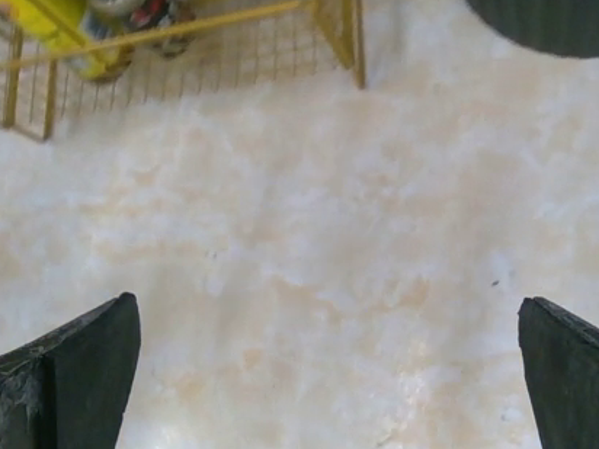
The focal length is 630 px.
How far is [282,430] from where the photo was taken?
1.282ft

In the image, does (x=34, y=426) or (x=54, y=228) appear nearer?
(x=34, y=426)

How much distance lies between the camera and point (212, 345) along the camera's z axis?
41.8 centimetres

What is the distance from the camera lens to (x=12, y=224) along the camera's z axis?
494 mm

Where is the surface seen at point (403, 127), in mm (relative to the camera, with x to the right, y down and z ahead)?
(68, -63, 405)

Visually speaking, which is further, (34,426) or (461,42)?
(461,42)

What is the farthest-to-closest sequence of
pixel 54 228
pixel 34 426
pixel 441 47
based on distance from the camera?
pixel 54 228 > pixel 441 47 > pixel 34 426

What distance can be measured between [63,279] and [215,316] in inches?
4.98

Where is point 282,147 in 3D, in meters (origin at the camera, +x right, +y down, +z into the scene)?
(-0.011, -0.052, 0.431)

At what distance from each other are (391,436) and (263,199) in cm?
17.3

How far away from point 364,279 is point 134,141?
0.20 metres

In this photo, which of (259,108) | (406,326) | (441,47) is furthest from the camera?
(259,108)

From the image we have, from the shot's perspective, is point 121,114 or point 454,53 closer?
point 454,53

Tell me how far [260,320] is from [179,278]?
68mm

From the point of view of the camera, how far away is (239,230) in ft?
1.41

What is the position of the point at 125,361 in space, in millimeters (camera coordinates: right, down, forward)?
(-38, 30, 143)

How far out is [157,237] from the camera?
0.45 m

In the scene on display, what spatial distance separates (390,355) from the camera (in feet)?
1.24

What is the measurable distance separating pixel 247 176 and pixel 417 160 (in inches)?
4.62

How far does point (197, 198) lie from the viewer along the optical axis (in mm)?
445

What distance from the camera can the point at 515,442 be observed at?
0.34 metres

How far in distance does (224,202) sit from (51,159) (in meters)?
0.15

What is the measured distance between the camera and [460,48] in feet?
1.32
